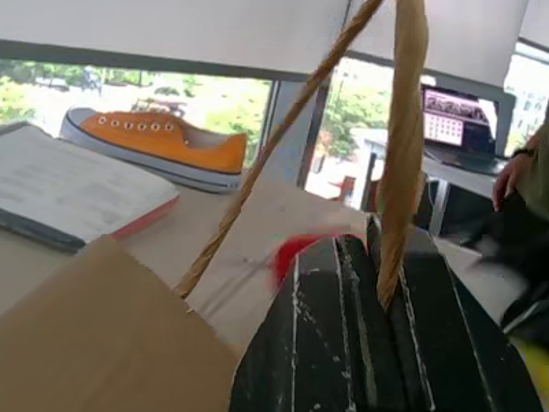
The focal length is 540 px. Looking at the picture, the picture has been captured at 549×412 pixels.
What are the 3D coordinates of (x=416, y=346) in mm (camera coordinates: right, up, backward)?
(16, -16, -60)

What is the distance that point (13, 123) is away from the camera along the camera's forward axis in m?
0.650

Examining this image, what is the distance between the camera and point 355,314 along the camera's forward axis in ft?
0.216

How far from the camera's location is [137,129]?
74.0cm

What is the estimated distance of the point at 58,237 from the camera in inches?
18.93

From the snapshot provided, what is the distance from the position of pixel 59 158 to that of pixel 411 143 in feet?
1.942

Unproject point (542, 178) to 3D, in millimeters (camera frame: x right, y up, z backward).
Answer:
(465, 48, -919)

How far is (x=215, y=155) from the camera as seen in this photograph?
717 mm

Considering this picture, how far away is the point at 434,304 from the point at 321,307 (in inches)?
0.55

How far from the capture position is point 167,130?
29.13 inches

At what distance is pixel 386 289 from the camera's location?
0.069m

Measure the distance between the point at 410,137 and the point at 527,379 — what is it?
31mm

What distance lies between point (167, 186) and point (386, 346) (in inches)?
21.64

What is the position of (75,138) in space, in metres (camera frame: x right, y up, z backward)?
(-0.262, 0.089, -0.741)

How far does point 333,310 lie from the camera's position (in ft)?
0.218

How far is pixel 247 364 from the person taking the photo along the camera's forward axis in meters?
0.066
